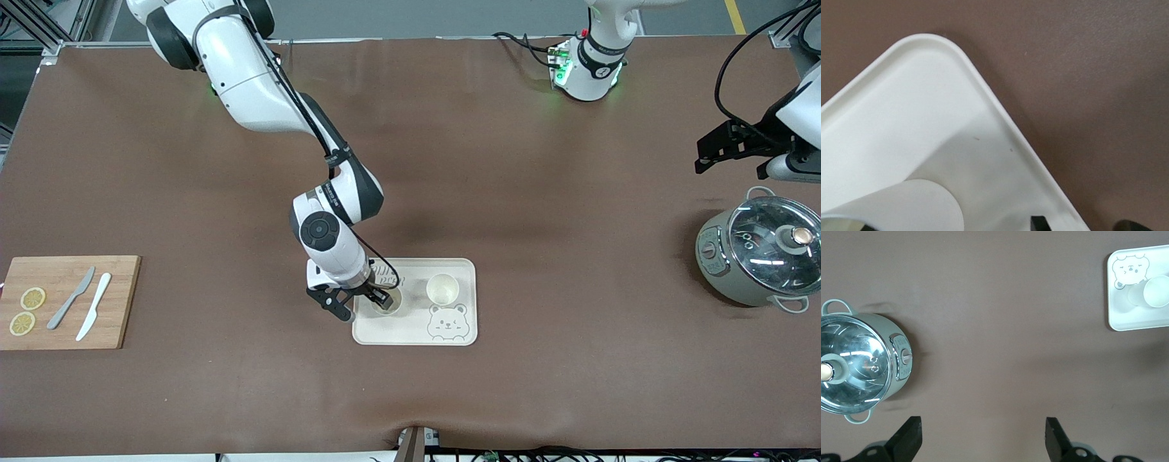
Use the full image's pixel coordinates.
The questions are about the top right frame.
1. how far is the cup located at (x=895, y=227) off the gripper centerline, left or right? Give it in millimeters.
24 millimeters left.
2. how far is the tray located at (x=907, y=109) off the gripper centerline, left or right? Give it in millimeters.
34 millimeters left.
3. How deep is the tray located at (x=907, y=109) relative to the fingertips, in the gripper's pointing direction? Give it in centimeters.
3.7 centimeters.
